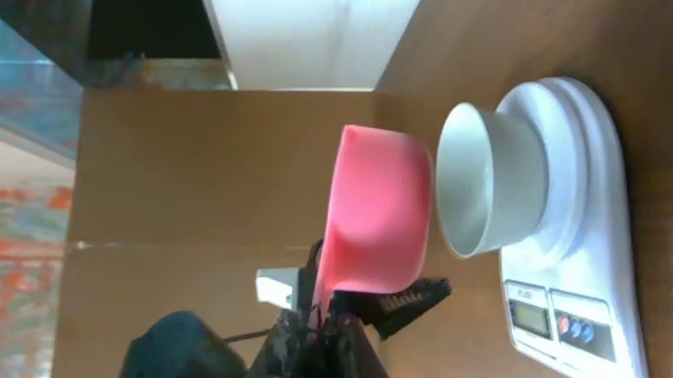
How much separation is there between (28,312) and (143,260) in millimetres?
1803

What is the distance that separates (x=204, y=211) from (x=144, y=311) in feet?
0.897

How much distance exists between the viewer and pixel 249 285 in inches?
45.02

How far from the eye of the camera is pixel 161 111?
118.3 centimetres

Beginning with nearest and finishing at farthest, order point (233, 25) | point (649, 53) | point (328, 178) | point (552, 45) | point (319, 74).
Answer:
point (649, 53) < point (552, 45) < point (233, 25) < point (319, 74) < point (328, 178)

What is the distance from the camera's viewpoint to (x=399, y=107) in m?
0.940

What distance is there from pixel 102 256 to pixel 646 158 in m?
1.149

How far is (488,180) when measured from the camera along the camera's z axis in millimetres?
416

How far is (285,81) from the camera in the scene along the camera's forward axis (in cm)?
116.6

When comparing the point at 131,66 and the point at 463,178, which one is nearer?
the point at 463,178

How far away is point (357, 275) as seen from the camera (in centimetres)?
10.9

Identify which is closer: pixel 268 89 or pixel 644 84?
pixel 644 84

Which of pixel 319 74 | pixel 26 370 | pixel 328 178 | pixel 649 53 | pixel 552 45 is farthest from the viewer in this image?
pixel 26 370

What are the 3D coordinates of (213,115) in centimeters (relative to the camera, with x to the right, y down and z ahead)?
(-31.8, -19.0, 119.0)

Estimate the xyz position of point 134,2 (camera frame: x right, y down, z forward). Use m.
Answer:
(-0.508, -0.470, 1.135)

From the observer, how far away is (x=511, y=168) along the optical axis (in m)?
0.316

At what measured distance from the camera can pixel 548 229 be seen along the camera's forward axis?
1.087ft

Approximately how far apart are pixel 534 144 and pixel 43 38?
121.1cm

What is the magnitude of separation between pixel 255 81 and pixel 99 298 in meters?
0.649

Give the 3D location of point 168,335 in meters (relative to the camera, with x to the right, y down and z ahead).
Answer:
(-0.115, 0.101, 0.323)

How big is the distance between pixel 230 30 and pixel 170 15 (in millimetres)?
350

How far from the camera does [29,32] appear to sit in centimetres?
111.1

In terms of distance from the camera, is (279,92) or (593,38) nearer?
(593,38)
